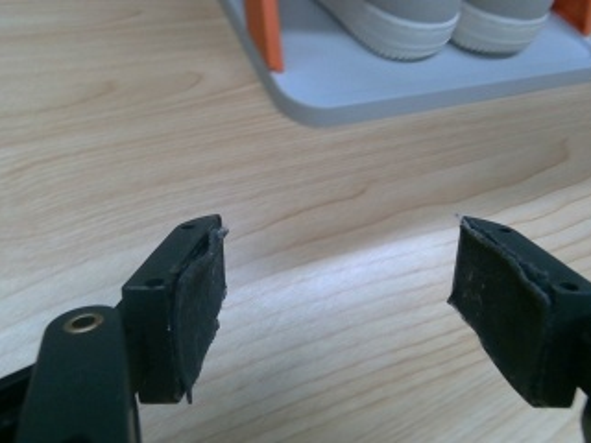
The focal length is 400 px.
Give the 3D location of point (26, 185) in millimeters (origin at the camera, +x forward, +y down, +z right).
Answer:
(157, -14, -105)

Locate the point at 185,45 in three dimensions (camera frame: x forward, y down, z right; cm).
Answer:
(22.2, -9.7, -6.1)

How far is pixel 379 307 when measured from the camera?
0.150m

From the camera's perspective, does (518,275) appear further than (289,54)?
No

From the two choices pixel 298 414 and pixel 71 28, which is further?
pixel 71 28

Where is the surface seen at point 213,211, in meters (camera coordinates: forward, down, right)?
(0.163, -0.004, -0.033)

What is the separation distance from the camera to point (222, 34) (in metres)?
0.233

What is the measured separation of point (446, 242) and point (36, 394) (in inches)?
6.15

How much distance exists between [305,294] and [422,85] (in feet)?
0.463

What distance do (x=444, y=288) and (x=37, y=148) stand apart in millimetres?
176

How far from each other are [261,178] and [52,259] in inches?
3.36

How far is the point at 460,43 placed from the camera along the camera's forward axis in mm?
242

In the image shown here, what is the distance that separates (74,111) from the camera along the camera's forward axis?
0.182m

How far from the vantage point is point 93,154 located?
17.0cm

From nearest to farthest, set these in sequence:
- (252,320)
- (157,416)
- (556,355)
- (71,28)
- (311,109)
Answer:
(556,355)
(157,416)
(252,320)
(311,109)
(71,28)

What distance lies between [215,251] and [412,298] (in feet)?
0.306

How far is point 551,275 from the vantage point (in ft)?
0.234

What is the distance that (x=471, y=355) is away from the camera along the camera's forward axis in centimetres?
14.5

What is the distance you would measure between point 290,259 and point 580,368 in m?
0.103

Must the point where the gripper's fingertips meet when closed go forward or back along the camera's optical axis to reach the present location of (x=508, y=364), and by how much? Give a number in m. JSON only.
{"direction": "back", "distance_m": 0.035}

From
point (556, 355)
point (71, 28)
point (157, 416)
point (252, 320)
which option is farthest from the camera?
point (71, 28)

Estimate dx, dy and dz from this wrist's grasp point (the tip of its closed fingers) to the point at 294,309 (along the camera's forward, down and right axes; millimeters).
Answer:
(31, 24, -12)

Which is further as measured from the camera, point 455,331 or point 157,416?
point 455,331

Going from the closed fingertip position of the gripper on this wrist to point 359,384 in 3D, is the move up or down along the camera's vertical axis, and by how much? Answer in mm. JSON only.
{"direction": "down", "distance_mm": 47}

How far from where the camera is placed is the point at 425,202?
0.603ft

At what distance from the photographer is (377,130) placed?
20.6cm

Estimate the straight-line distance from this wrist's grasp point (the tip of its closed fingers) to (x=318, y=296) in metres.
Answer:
0.041
